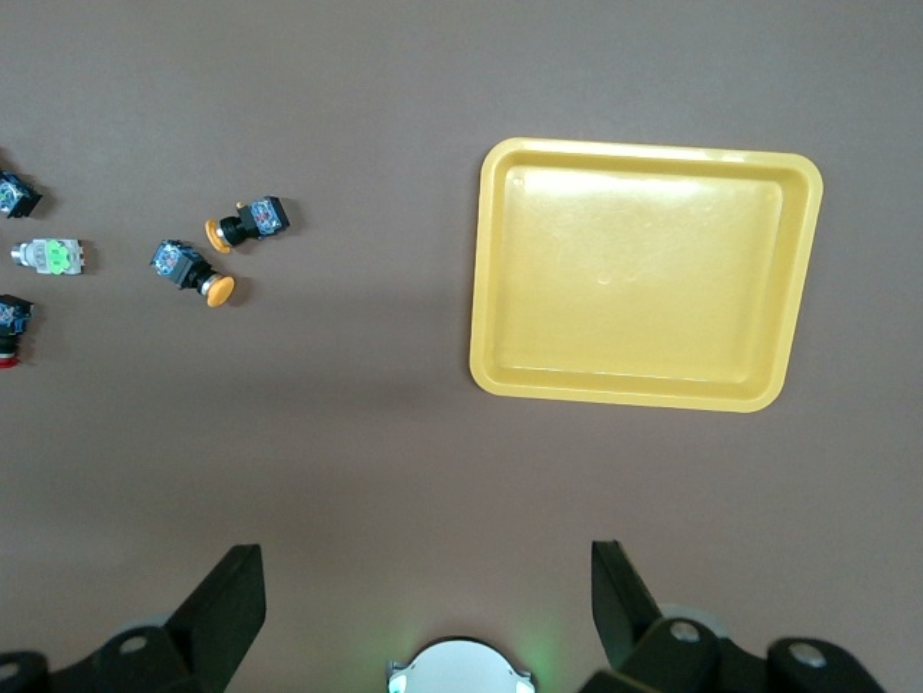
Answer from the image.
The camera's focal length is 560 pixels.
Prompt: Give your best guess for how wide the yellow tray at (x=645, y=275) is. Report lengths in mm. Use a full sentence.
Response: From the image, the width of the yellow tray at (x=645, y=275) is estimated at 335 mm.

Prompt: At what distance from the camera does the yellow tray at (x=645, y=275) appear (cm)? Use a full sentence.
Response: The yellow tray at (x=645, y=275) is at a depth of 59.2 cm.

